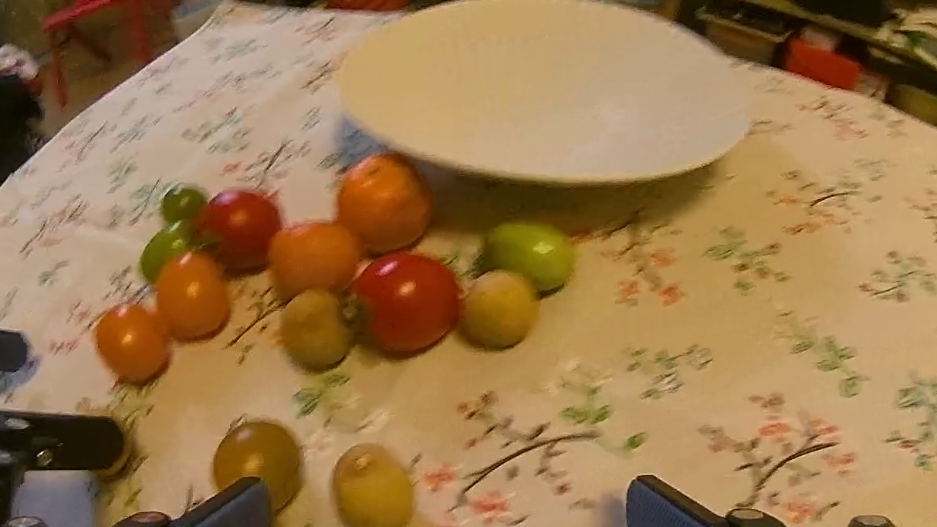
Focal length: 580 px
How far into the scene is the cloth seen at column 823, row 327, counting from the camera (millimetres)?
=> 196 millimetres.
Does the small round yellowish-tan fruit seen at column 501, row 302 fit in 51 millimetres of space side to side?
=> Yes.
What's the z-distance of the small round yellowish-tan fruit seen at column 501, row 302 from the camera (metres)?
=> 0.196 metres.
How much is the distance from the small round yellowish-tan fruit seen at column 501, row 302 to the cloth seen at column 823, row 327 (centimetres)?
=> 13.2 centimetres.
